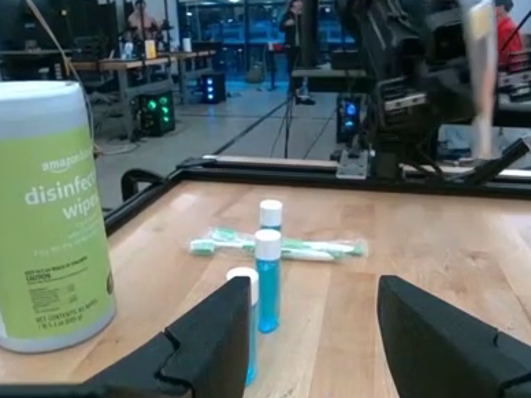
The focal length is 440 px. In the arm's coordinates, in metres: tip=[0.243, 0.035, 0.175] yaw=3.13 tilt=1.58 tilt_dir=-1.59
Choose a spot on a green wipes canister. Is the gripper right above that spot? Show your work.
Green wipes canister: at (11, 126)
Where the gripper would land: below the picture
Gap right in the picture ≈ -0.195 m
Gap up in the picture ≈ 0.218 m
Picture right, in the arm's axes = (cos(yaw), sin(yaw)) = (cos(3.13), sin(3.13)) = (-1.000, 0.012)
Picture up, in the arm's axes = (-sin(yaw), cos(yaw)) = (-0.012, -1.000)
Move = gap right × picture right + gap up × picture up = -0.195 × (-1.000, 0.012) + 0.218 × (-0.012, -1.000) = (0.192, -0.220) m
Goal = tip + move = (0.243, 0.035) + (0.192, -0.220) = (0.435, -0.185) m
Distance to move = √(0.192² + (-0.220)²) = 0.292 m
Lined up (within 0.02 m)? 0.292 ≥ 0.02, so no
